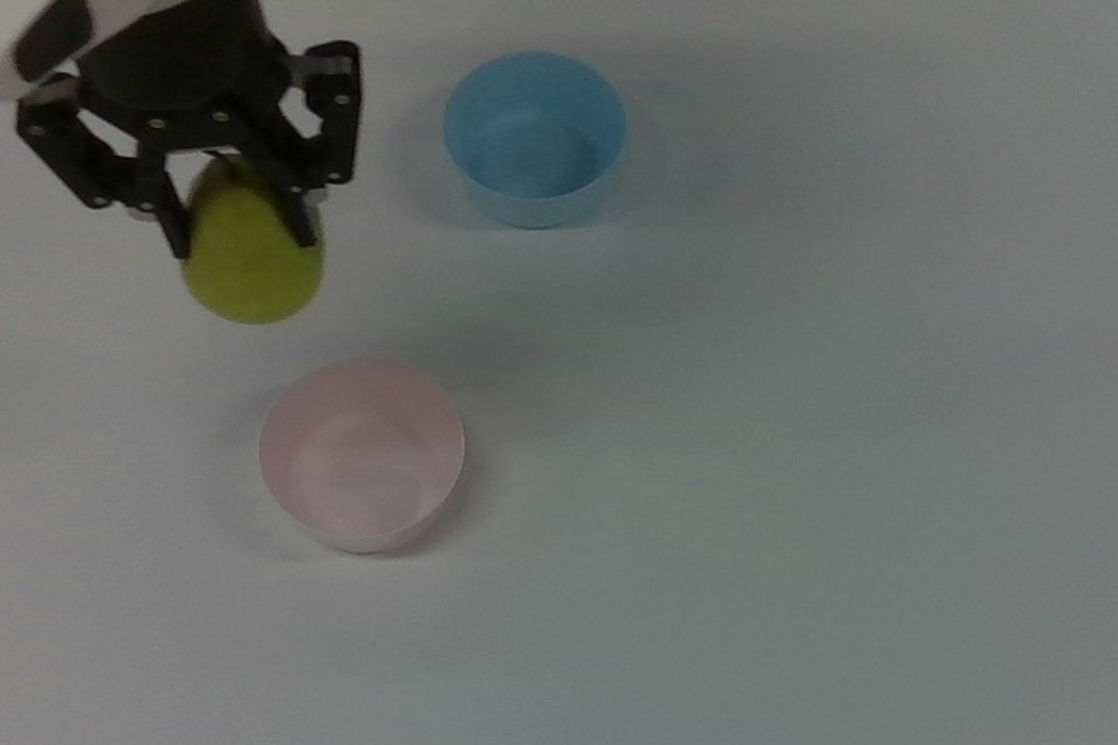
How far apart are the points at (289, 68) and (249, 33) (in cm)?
3.7
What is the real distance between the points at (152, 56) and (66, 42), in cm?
4.9
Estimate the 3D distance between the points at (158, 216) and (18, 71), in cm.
17.4
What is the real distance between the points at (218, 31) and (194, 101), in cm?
3.0
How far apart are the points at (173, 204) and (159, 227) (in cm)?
1.4
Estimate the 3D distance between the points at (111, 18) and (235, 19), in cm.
5.9
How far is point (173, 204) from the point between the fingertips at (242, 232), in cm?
3.4
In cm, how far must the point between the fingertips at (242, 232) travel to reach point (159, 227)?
4.1
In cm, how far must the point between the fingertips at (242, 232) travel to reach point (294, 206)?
4.2
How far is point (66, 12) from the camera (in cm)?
50.3
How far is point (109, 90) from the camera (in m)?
0.58
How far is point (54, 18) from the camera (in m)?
0.50
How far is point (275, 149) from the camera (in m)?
0.64
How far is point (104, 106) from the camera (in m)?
0.61
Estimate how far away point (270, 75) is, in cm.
60.8
